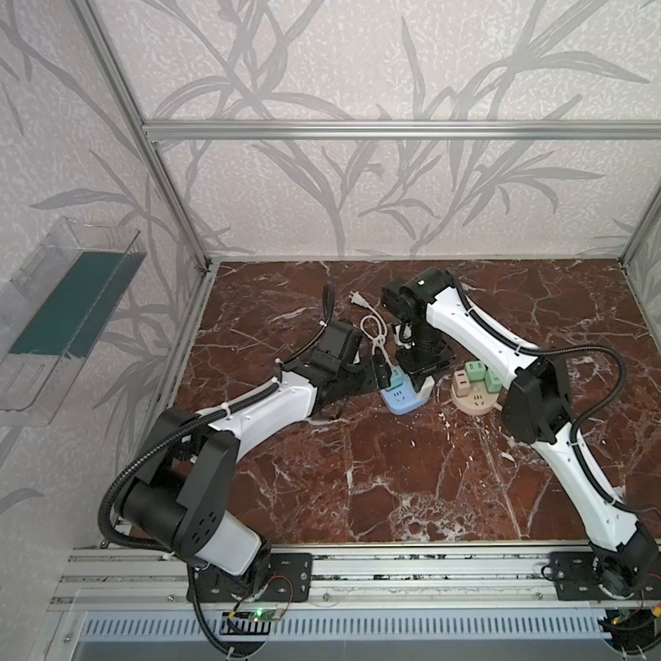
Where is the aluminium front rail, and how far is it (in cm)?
(290, 578), 74.6 cm
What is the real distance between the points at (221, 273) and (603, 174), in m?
1.02
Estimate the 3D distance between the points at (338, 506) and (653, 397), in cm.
70.7
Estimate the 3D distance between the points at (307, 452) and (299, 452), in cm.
1.7
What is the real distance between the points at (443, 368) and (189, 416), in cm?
48.1
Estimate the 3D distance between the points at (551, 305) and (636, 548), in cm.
60.8
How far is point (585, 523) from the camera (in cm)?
68.1
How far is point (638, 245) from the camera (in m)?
1.22
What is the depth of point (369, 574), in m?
0.77
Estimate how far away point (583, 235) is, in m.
1.24
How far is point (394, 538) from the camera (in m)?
0.80
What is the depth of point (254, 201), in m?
1.13
